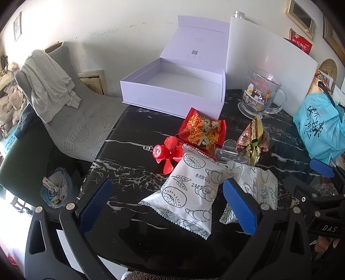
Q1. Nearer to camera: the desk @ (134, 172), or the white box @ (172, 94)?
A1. The desk.

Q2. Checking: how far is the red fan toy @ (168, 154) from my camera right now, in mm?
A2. 179 mm.

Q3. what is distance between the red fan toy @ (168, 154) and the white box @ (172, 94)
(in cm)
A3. 12.2 cm.

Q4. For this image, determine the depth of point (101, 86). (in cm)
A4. 81.9 cm.

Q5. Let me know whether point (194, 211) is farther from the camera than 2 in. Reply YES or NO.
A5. YES.

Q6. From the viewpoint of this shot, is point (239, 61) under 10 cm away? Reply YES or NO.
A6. NO.

